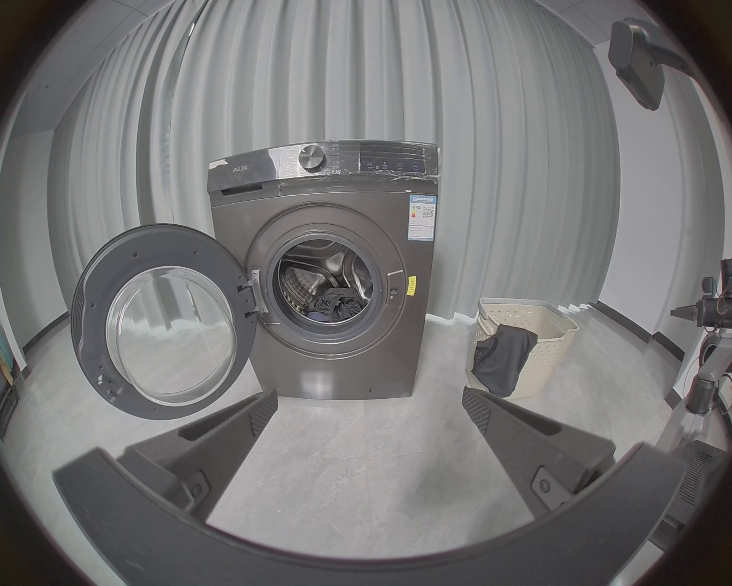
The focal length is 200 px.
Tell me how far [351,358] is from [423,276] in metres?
0.347

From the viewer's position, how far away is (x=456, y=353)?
97.4cm

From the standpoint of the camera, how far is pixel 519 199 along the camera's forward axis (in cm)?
94.8

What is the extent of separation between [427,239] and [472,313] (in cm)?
100.1

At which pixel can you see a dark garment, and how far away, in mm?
[500,358], 546 mm

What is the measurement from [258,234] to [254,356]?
1.391 feet

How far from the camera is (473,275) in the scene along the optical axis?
1.171 metres

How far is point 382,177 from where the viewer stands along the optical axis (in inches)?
16.36

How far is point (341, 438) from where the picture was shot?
58.0 cm

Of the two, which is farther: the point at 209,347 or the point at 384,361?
the point at 384,361

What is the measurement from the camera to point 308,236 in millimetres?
475

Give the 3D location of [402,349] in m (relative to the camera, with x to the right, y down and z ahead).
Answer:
(0.116, 0.186, 0.618)

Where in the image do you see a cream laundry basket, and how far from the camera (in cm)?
[542, 358], 56.3 cm

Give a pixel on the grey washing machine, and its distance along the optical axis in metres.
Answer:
[336, 273], 0.824 metres

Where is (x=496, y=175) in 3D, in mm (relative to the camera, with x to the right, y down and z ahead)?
(743, -661, 890)

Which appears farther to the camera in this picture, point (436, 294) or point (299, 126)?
point (436, 294)

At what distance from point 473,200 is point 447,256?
37.5cm

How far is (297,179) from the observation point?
16.17 inches

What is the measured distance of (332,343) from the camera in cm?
60.6

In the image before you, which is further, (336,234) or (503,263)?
(503,263)
